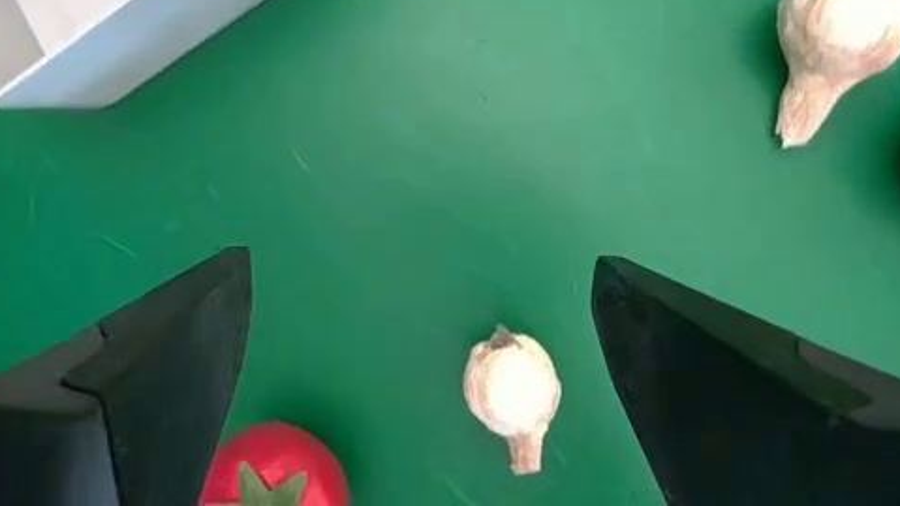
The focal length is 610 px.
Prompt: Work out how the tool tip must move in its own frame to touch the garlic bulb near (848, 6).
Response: 163 millimeters right, then 35 millimeters up, then 133 millimeters forward

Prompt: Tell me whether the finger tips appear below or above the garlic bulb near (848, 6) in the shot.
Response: below

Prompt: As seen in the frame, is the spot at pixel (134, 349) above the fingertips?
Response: no

